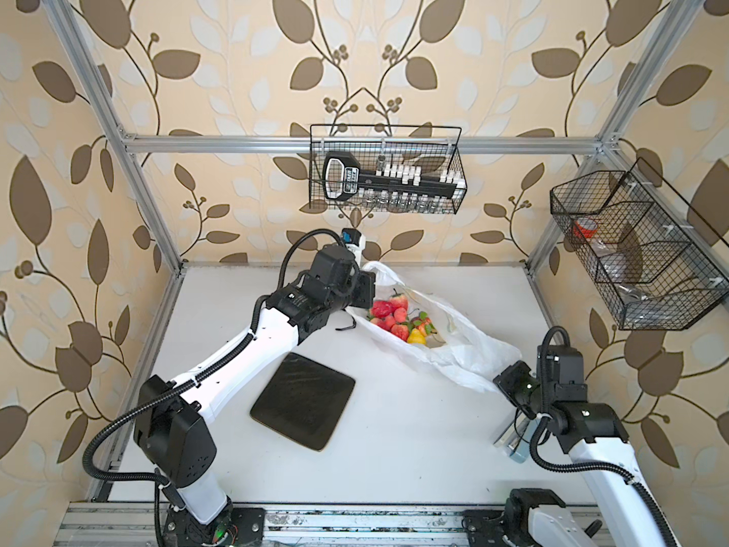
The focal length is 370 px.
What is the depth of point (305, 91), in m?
0.850
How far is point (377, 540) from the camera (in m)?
0.746
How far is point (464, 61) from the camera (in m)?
0.809
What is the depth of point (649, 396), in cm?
81.6
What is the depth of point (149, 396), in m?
0.453
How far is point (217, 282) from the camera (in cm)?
120.6
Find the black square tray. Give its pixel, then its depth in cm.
(304, 401), 92.8 cm
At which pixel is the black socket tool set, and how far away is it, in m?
(344, 180), 0.862 m
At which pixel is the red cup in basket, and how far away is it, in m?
(584, 227), 0.892 m
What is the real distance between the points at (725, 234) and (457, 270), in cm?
67.8
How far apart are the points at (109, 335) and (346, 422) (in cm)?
62.6
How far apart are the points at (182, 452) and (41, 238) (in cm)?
55.6
